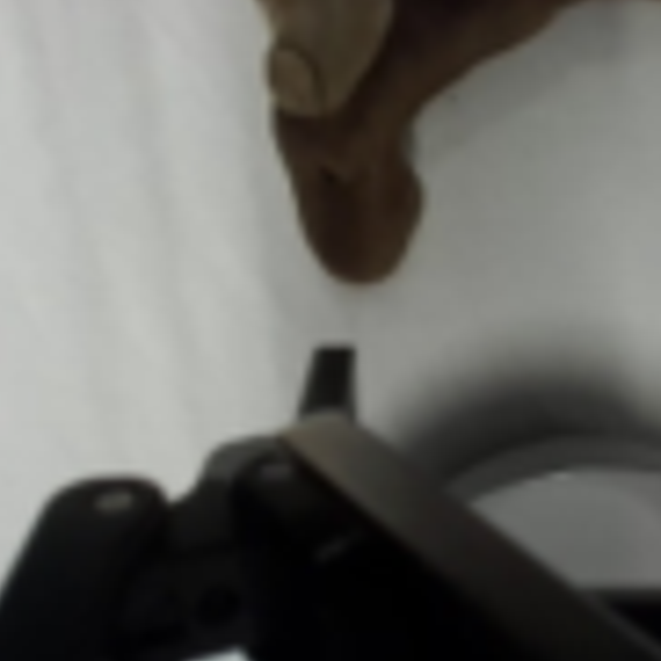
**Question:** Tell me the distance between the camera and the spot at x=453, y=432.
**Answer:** 13.8 inches

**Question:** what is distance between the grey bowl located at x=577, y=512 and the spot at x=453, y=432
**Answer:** 2.4 inches

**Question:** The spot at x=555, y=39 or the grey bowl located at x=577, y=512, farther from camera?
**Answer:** the grey bowl located at x=577, y=512

